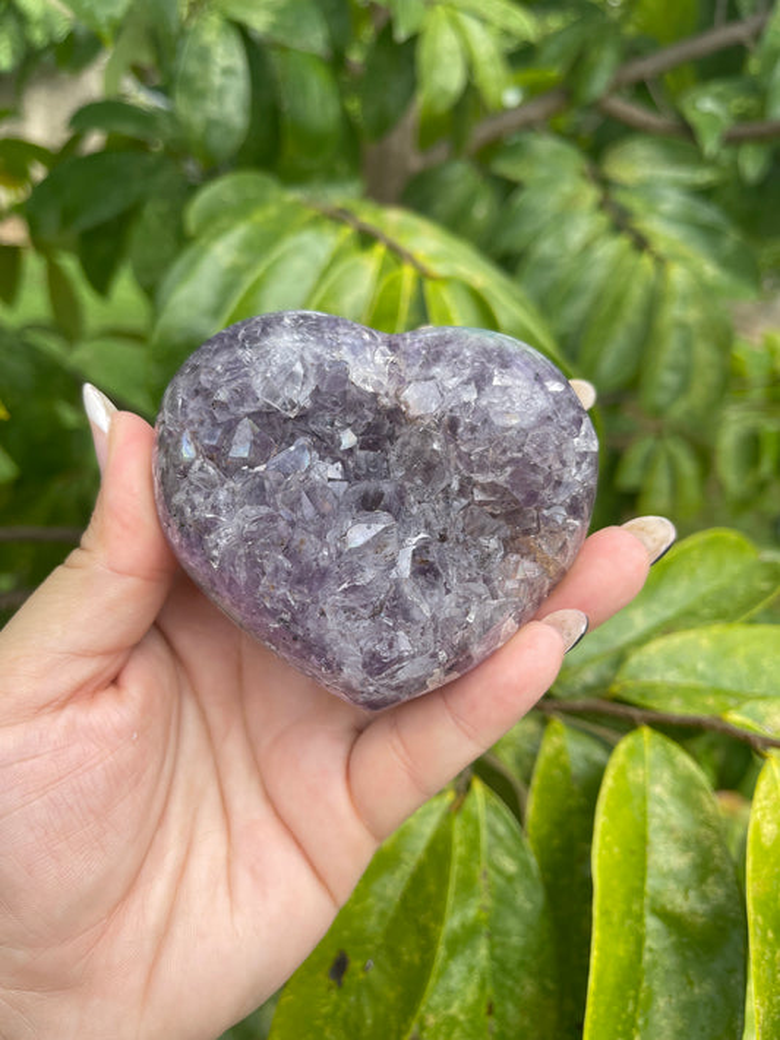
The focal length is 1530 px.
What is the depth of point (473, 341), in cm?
32.1
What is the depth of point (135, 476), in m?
0.317
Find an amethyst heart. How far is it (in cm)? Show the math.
Pixel: (373, 492)
Endpoints: (158, 457), (584, 531)
Span in pixels = √((584 − 158)² + (531 − 457)²) = 432 px
Actual span ≈ 9.0 cm
Distance = focal length × actual span ÷ span in pixels = 1530 × 9.0 ÷ 432 = 31.9 cm
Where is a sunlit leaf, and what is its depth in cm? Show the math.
Pixel: (676, 601)
Endpoints: (556, 686), (758, 552)
Span in pixels = √((758 − 556)² + (686 − 552)²) = 242 px
Actual span ≈ 6.2 cm
Distance = focal length × actual span ÷ span in pixels = 1530 × 6.2 ÷ 242 = 39.2 cm
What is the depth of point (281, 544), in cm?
31.6
